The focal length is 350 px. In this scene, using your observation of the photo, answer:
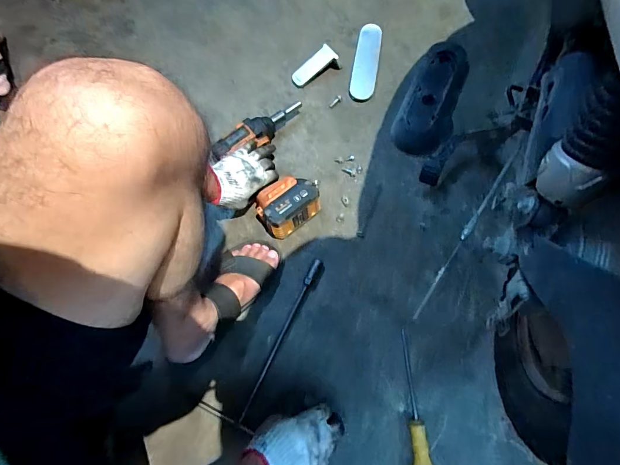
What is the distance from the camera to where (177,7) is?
98.0 cm

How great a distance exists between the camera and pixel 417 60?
83.0 cm

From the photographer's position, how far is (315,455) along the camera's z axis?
46.7cm

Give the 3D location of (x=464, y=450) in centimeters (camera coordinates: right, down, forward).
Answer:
(23.9, 33.7, 54.1)

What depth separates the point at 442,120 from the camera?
0.72 meters

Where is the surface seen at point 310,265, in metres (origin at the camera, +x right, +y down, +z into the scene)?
(0.001, 0.062, 0.655)

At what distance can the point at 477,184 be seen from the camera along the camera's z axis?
0.69 meters

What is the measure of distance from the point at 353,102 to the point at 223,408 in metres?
0.67

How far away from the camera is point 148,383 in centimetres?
57.3

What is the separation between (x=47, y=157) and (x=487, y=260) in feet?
2.10

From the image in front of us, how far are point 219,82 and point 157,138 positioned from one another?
27.34 inches

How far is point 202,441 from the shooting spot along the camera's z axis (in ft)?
1.84

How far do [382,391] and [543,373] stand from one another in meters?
0.26

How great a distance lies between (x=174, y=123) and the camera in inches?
9.28

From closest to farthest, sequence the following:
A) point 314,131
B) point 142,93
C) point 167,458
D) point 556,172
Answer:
point 142,93
point 556,172
point 167,458
point 314,131

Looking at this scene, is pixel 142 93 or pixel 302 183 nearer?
pixel 142 93

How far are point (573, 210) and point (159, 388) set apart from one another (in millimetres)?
619

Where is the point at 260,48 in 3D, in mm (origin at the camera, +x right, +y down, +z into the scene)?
(-116, -439, 838)

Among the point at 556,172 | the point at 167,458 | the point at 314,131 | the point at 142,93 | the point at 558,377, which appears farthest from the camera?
the point at 314,131

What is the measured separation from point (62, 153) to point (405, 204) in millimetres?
589

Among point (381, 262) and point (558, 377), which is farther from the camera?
point (381, 262)

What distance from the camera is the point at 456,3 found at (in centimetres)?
88.5

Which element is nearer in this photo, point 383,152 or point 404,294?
point 404,294
